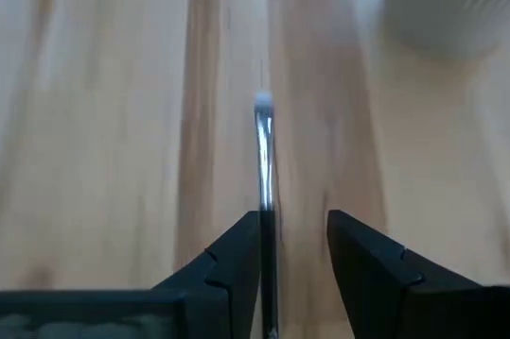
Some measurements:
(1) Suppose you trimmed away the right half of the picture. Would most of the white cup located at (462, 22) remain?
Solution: No.
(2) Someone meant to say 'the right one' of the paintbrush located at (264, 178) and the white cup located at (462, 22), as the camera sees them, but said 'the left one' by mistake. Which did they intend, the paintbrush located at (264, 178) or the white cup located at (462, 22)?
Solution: The white cup.
